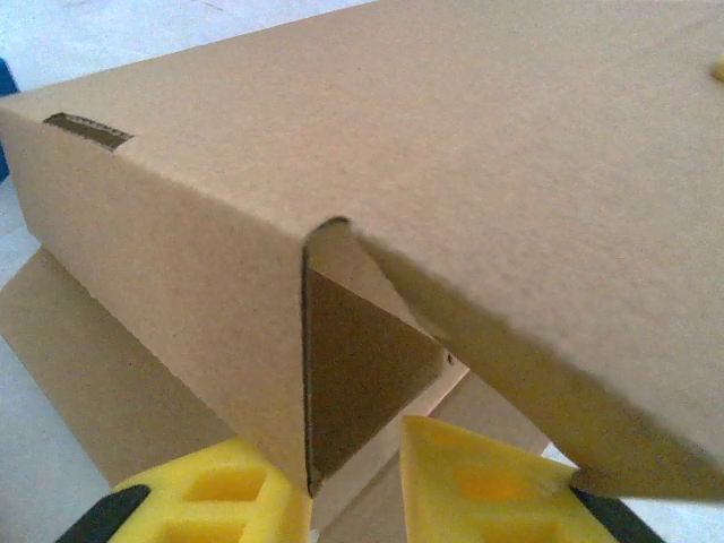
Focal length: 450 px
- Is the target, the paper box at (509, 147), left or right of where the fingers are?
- Right.
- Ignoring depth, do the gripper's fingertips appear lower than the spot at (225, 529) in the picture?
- No.
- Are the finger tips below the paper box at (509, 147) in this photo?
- Yes.
